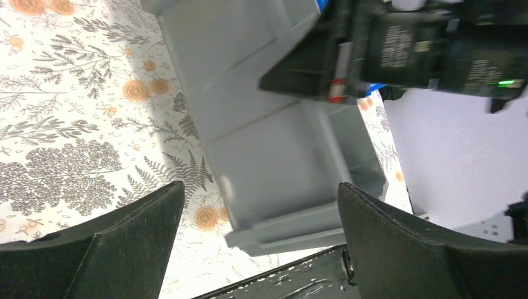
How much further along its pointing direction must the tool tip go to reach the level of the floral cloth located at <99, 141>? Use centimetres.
about 18.0 cm
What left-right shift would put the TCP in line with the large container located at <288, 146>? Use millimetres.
24 mm right
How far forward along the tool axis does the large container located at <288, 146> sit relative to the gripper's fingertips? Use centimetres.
about 8.3 cm
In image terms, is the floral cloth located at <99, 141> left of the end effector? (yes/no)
yes
